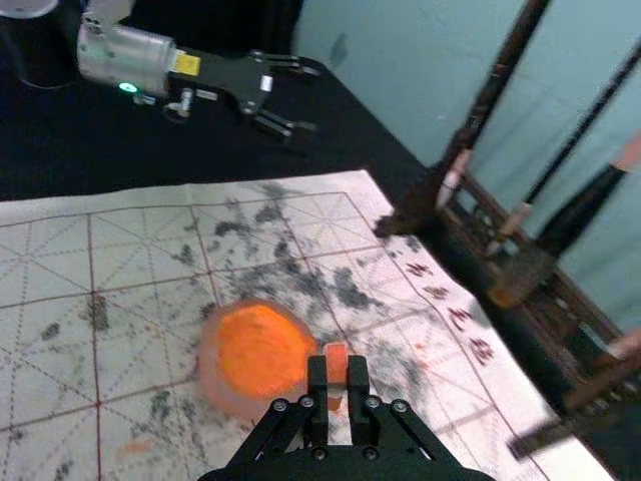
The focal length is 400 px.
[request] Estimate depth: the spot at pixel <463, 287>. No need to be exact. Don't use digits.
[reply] four hundred twenty millimetres
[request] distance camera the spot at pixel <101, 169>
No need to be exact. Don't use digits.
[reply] four hundred forty-eight millimetres
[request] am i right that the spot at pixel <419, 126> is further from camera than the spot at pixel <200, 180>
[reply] yes
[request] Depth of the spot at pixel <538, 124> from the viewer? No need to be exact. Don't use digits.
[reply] four hundred forty-four millimetres
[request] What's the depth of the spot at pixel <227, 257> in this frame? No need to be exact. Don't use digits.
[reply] three hundred ninety-three millimetres
